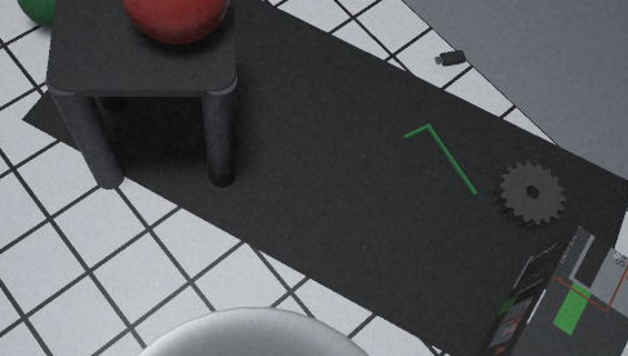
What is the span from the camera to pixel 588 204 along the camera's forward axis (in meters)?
0.559

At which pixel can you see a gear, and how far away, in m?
(524,205), 0.533 m

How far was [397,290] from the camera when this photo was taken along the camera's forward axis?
1.654ft

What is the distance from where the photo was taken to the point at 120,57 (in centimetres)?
38.6

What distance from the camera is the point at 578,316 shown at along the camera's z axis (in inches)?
16.83

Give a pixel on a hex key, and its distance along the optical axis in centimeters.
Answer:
(445,151), 55.9 centimeters

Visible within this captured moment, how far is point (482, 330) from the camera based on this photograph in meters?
0.500

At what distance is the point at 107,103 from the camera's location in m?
0.525
